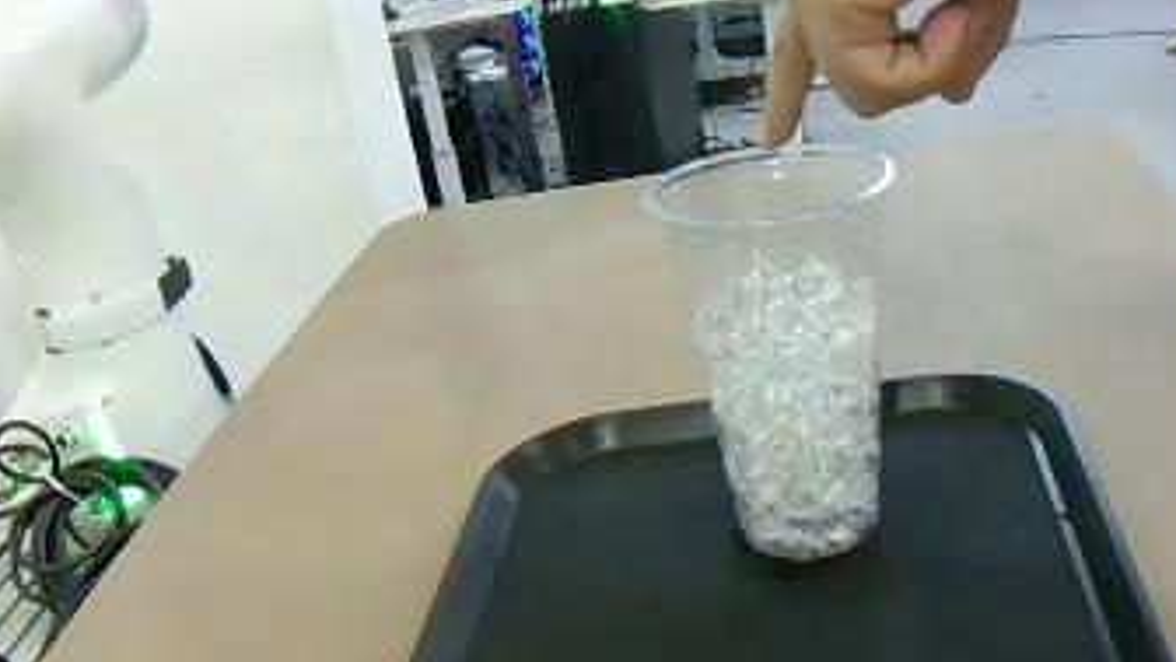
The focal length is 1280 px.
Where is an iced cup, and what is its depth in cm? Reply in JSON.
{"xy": [778, 232], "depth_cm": 42.3}
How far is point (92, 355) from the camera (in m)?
0.824
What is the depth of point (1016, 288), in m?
0.682
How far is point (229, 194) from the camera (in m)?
1.935
